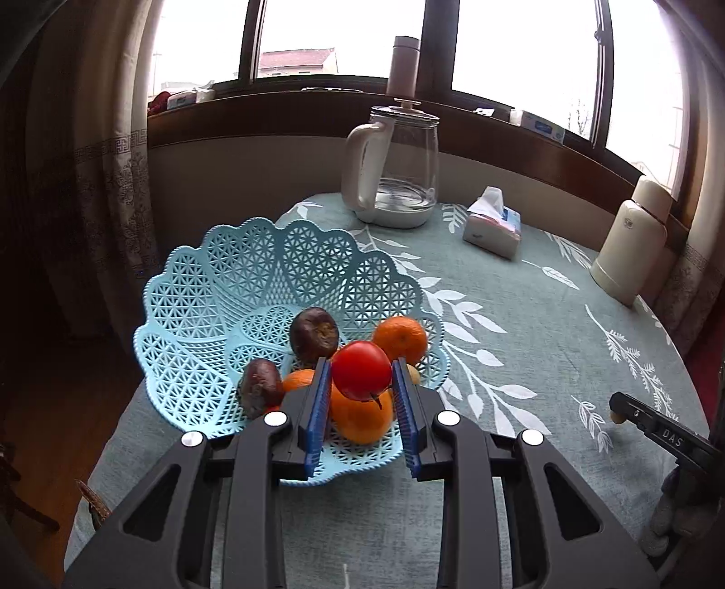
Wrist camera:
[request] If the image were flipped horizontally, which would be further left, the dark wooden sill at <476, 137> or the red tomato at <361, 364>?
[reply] The dark wooden sill
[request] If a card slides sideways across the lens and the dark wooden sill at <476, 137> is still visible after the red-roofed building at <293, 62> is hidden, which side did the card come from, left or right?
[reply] Left
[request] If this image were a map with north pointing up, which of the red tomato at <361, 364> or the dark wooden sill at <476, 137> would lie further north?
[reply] The dark wooden sill
